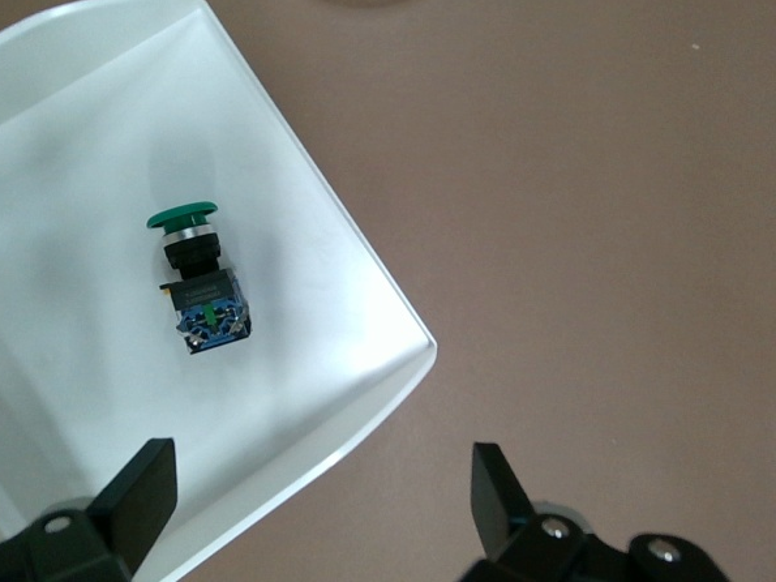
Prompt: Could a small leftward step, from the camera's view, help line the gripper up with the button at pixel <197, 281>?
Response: yes

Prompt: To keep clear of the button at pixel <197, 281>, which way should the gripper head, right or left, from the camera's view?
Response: right

